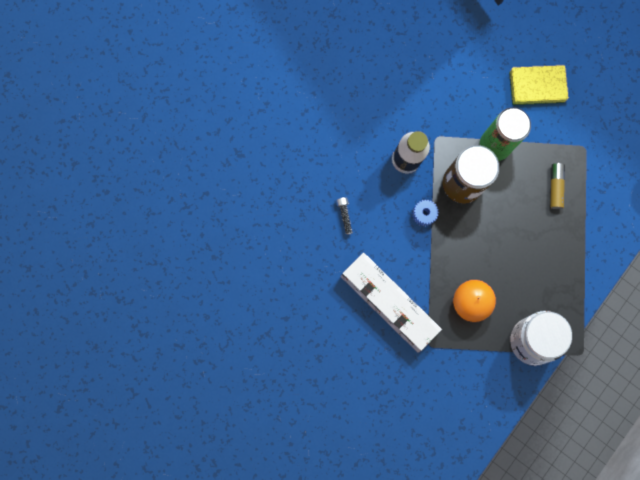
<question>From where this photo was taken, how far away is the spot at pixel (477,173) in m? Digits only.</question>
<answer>1.98</answer>
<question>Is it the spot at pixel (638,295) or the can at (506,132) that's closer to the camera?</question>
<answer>can at (506,132)</answer>
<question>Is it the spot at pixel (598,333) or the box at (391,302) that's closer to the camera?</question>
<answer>box at (391,302)</answer>
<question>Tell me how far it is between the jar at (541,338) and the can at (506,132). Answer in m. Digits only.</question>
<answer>0.31</answer>
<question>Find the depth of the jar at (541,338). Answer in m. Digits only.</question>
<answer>1.97</answer>
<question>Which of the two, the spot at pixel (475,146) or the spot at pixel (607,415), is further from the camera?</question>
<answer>spot at pixel (607,415)</answer>
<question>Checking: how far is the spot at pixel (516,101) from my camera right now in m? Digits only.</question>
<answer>2.11</answer>
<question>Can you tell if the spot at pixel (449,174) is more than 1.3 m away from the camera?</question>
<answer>Yes</answer>
